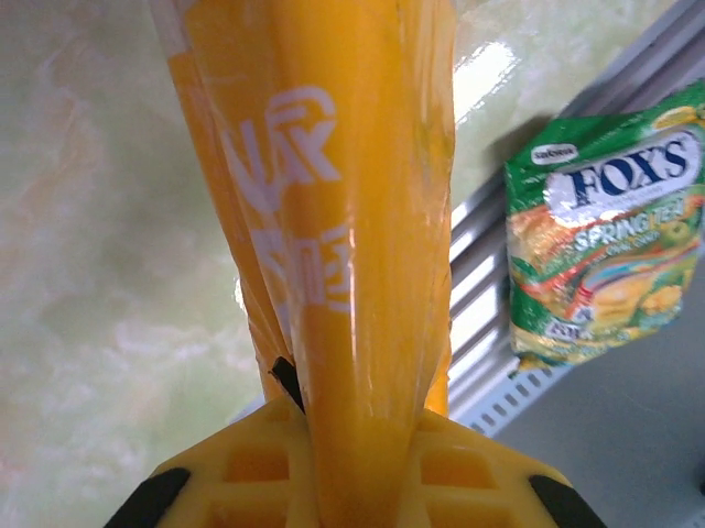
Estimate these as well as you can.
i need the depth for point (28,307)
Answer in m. 0.197
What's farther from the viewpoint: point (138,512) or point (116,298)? point (116,298)
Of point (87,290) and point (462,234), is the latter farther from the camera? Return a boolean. true
